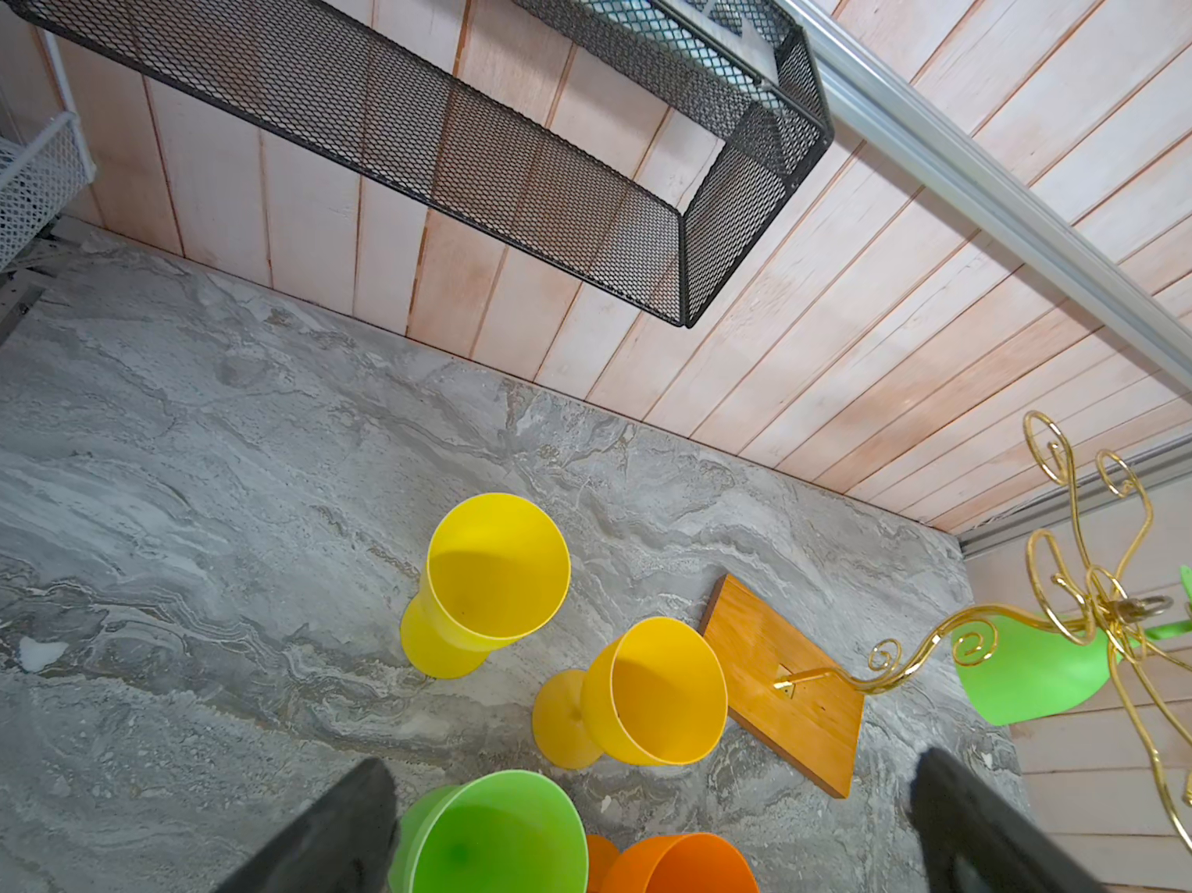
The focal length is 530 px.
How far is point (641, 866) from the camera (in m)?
0.287
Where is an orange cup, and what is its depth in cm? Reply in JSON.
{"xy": [679, 883], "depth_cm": 34.4}
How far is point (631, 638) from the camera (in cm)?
36.2
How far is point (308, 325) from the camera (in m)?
0.481
